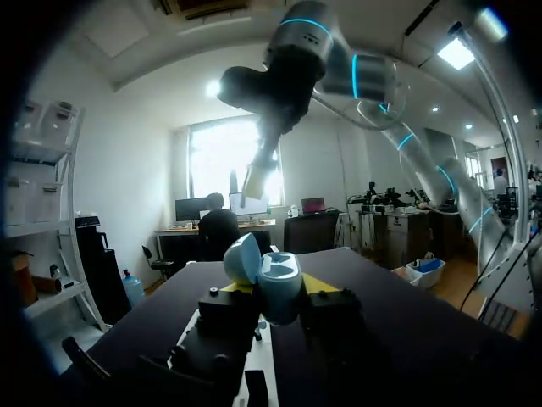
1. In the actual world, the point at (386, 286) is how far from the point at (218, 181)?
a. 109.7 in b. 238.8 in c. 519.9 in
a. 109.7 in
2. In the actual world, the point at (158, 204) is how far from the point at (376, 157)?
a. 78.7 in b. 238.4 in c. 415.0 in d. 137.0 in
d. 137.0 in
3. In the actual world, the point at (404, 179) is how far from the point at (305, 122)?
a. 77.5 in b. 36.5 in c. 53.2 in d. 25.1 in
a. 77.5 in
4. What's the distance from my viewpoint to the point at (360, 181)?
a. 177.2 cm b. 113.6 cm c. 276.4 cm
c. 276.4 cm
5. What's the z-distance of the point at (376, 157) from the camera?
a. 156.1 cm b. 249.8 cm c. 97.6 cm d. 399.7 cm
b. 249.8 cm
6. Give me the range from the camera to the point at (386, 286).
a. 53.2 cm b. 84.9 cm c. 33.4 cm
c. 33.4 cm
